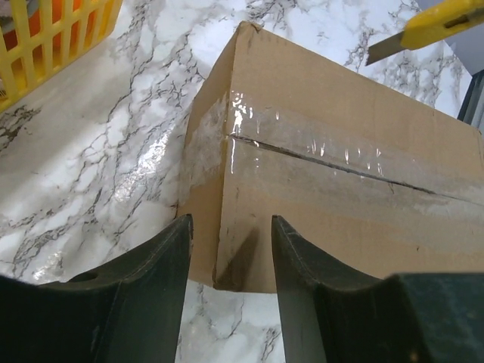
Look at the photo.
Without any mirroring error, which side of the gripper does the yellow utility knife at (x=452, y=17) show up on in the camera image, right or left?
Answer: right
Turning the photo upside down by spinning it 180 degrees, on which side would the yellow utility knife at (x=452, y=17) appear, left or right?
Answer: left
